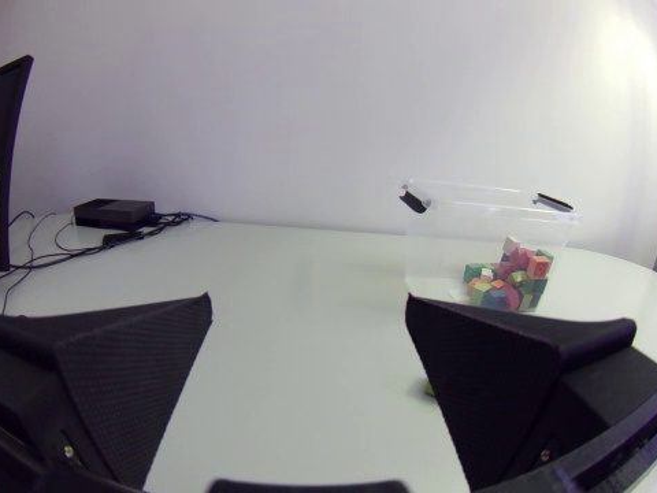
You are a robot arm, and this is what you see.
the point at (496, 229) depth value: 0.375 m
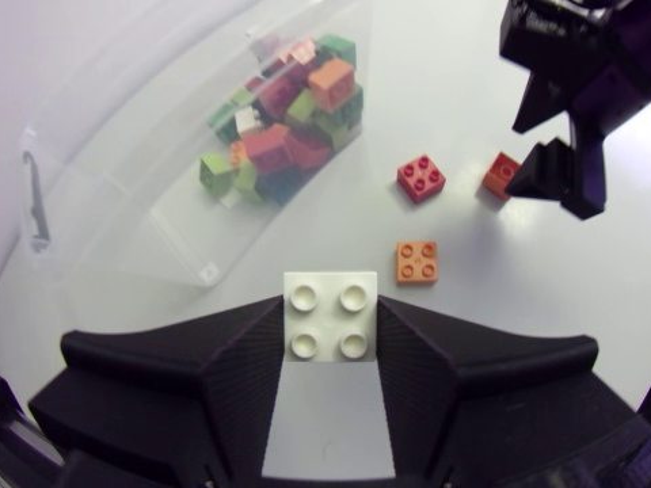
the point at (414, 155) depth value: 0.277 m
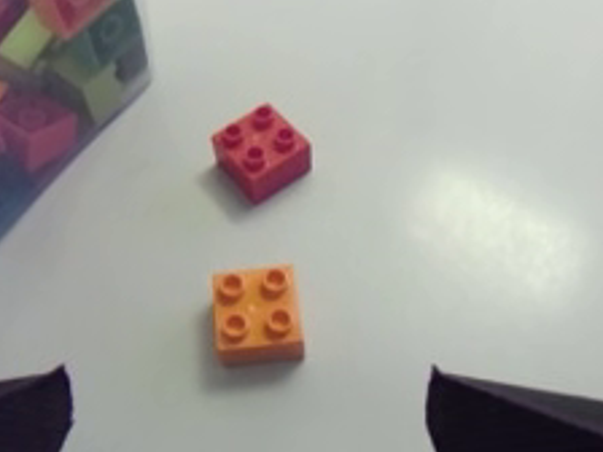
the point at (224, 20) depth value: 0.331 m
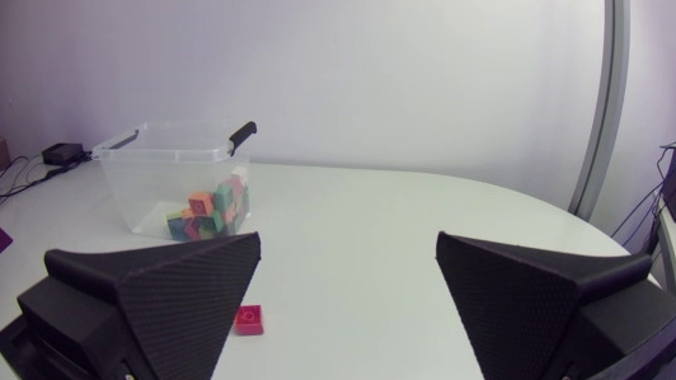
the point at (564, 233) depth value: 0.471 m
